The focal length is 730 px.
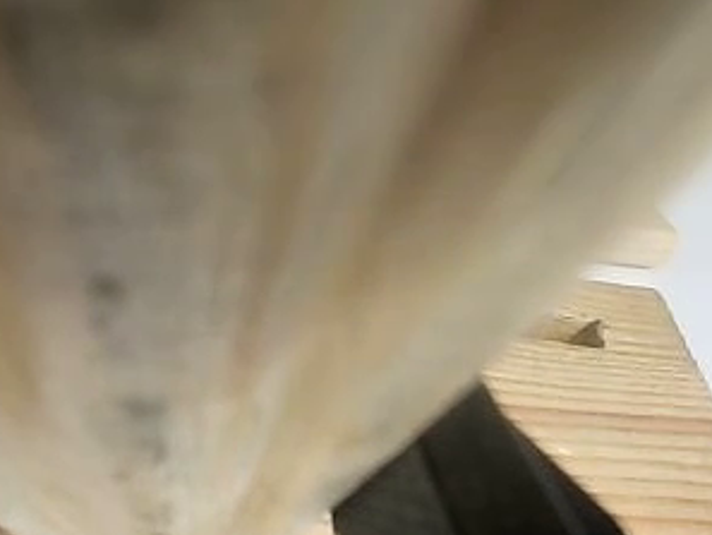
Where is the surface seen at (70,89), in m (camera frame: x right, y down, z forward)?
(-0.017, -0.011, 0.042)

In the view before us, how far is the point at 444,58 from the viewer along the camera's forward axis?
0.158 ft

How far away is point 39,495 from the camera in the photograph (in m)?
0.066

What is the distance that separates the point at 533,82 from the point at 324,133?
0.013 metres

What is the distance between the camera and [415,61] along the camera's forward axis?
47 millimetres

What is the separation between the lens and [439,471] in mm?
68

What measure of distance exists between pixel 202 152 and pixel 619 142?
2.9 cm

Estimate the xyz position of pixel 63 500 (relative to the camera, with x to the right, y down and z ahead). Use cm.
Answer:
(-2.8, 2.3, 6.7)

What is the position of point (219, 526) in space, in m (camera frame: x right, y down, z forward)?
(-0.014, 0.027, 0.074)

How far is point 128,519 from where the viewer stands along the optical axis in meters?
0.070

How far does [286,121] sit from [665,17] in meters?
0.023

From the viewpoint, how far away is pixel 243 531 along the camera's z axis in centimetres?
7.7

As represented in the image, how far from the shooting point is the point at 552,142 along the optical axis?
0.053 metres

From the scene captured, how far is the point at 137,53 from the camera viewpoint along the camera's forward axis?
4.2cm

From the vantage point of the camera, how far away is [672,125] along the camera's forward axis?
0.057m

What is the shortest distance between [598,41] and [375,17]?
0.013m
